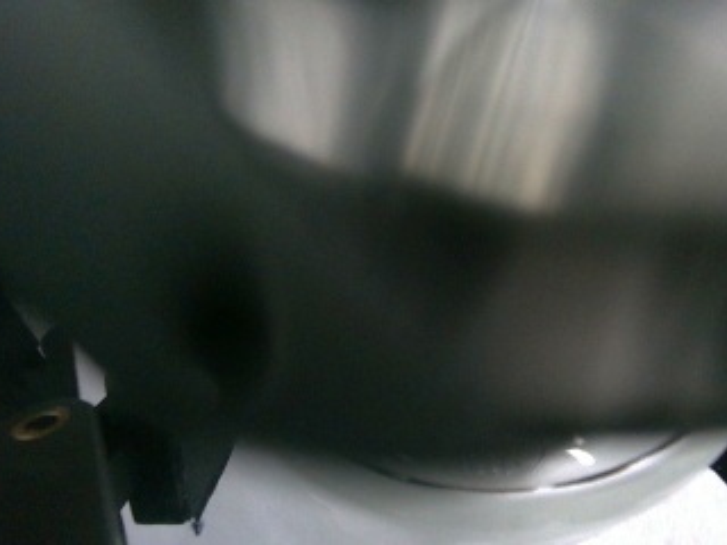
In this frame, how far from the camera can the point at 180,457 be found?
67 mm

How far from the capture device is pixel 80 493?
5.2cm

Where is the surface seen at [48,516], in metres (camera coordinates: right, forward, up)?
(-0.030, 0.050, -0.023)

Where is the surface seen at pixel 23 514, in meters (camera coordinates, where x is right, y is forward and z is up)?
(-0.032, 0.050, -0.023)

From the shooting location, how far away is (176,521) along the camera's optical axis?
7.1 centimetres

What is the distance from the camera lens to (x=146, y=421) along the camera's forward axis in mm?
65

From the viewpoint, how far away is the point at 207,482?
0.075 meters

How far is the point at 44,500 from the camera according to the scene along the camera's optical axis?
0.168ft

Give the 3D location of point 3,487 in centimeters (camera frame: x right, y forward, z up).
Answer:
(-3.6, 5.2, -2.1)

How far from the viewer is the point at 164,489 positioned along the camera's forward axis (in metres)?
0.069

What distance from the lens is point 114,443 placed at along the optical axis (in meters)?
0.067

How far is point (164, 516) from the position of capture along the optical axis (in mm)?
70
